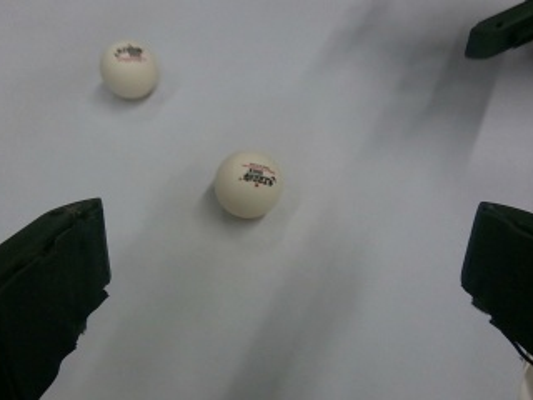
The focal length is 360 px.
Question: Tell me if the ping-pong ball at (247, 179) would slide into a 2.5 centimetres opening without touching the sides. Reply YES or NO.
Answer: NO

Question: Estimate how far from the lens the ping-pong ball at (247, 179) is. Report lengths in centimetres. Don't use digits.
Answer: twenty centimetres

